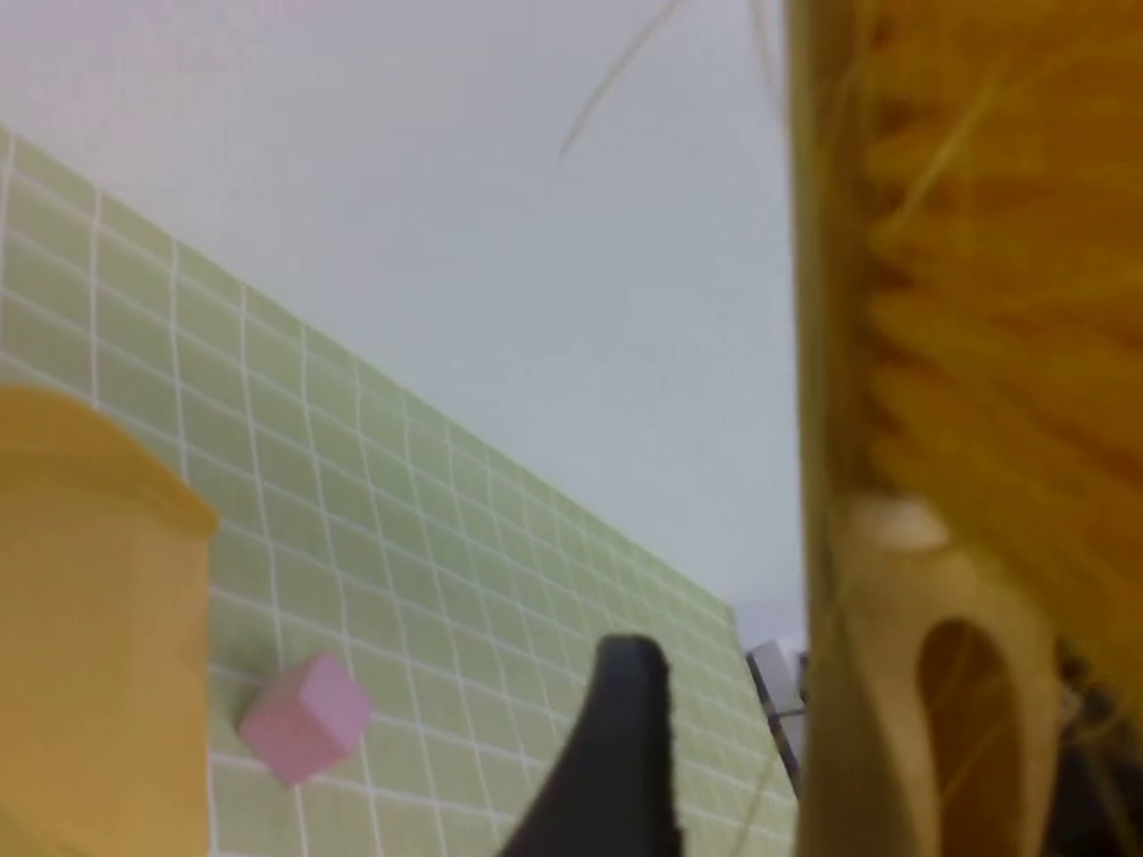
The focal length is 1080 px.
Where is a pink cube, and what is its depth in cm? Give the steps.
Pixel: (304, 718)
Edge pixels: (261, 759), (355, 682)
Span in pixels = sqrt((355 - 261)^2 + (759 - 682)^2) = 122 px
Physical span: about 4.8 cm
Depth = focal length * physical span / span in pixels = 1080 * 4.8 / 122 = 42.5 cm
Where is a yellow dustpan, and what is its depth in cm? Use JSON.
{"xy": [90, 625], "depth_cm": 40.5}
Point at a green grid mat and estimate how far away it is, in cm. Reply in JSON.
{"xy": [411, 518], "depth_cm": 66.2}
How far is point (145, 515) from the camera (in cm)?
46.2
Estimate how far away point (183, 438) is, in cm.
51.5
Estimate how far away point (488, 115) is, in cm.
59.2
